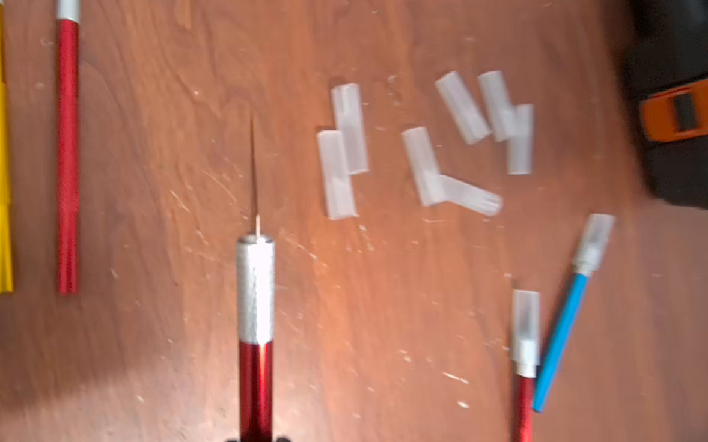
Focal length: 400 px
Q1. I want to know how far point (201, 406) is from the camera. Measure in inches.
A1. 6.2 inches

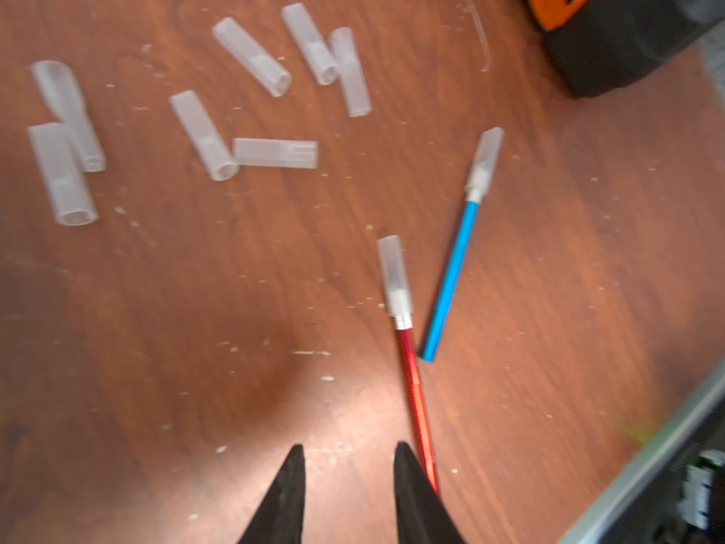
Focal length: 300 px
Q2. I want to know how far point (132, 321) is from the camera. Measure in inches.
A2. 5.3 inches

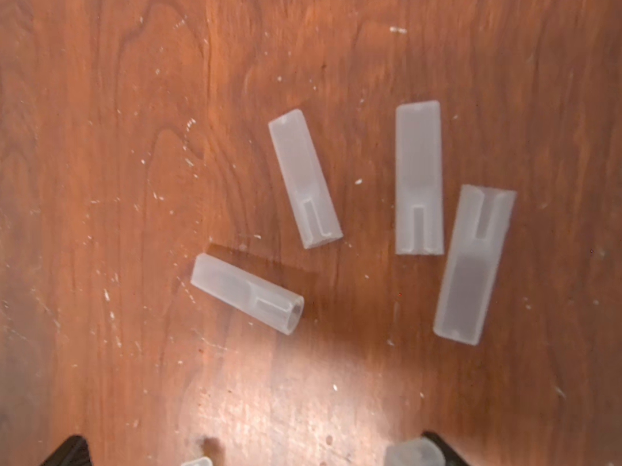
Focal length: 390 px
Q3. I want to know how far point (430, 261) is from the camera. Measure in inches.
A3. 4.8 inches

